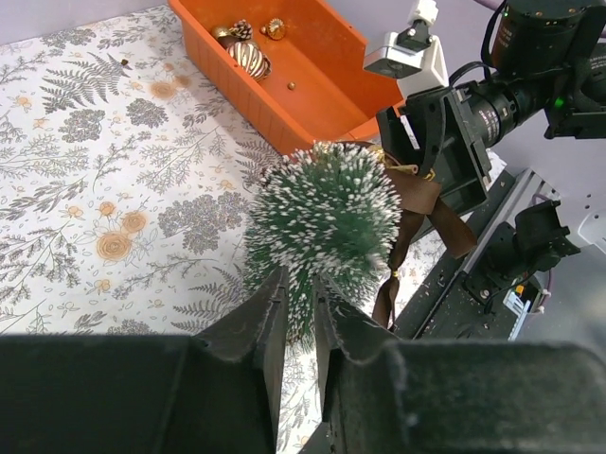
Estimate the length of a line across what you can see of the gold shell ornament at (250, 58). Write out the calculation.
Physical span ≈ 7.1 cm
Endpoints: (235, 43), (267, 75)
Span in the image = √((267 − 235)² + (75 − 43)²) = 45 px
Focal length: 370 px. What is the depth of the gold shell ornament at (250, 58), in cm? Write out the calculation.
Distance from the camera = focal length × physical span / span in the image = 370 × 7.1 / 45 = 58.4 cm
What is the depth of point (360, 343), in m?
0.08
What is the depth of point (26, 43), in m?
0.56
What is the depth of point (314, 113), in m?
0.69
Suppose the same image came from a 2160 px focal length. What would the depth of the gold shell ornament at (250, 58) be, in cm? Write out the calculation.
Distance from the camera = focal length × physical span / span in the image = 2160 × 7.1 / 45 = 340.8 cm
